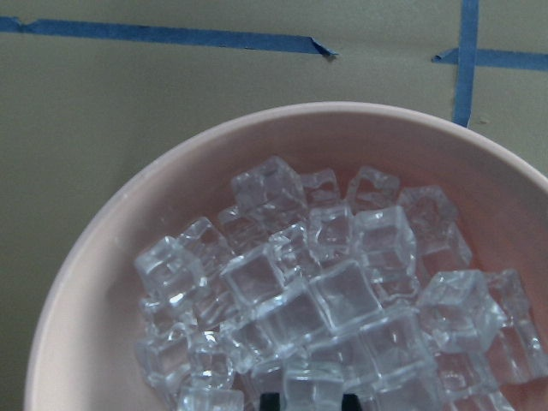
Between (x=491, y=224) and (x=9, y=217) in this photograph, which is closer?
(x=491, y=224)

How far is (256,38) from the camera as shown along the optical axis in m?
0.235

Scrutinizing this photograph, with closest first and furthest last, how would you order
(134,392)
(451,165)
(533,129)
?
(451,165) → (134,392) → (533,129)

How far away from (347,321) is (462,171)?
0.242ft

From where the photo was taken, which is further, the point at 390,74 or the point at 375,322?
the point at 390,74

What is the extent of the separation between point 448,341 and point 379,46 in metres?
0.165

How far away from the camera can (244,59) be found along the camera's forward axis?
0.236 m

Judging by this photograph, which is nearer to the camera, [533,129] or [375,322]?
[375,322]

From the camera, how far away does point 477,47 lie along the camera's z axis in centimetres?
22.9

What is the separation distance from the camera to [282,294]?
16.5cm

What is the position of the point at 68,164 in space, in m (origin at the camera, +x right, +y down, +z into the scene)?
(-0.125, -0.024, 0.239)

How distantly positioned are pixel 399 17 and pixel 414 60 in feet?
0.089

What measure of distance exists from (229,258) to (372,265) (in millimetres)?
63

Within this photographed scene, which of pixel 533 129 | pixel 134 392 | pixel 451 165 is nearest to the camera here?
pixel 451 165

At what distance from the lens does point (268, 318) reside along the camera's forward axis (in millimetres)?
161

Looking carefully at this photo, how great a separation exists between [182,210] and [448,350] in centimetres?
12.3

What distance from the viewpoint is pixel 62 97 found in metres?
0.241

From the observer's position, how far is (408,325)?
155mm

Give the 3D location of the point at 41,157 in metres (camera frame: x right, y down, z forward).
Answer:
(-0.142, -0.028, 0.240)

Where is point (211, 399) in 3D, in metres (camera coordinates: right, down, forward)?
(-0.027, 0.082, 0.166)

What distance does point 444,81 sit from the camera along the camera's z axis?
22.9 centimetres

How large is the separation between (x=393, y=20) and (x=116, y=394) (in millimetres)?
241

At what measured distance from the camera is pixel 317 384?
0.145 metres
